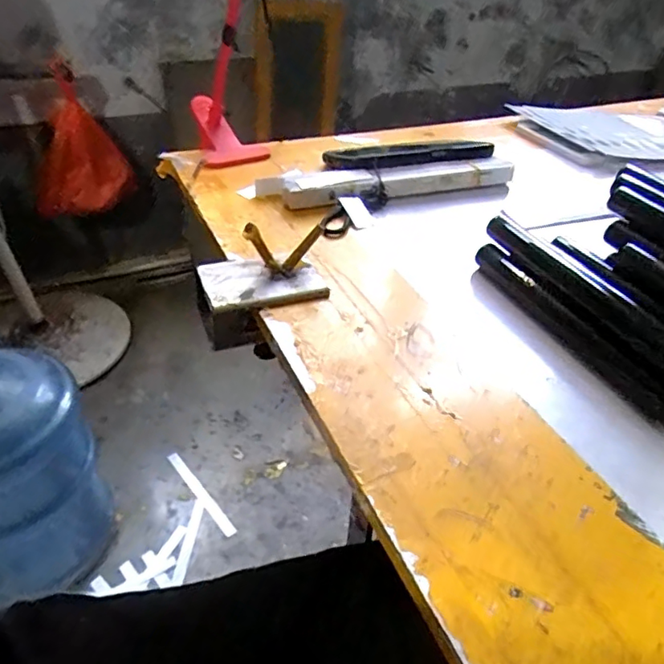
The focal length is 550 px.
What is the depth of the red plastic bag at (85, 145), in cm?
133.1
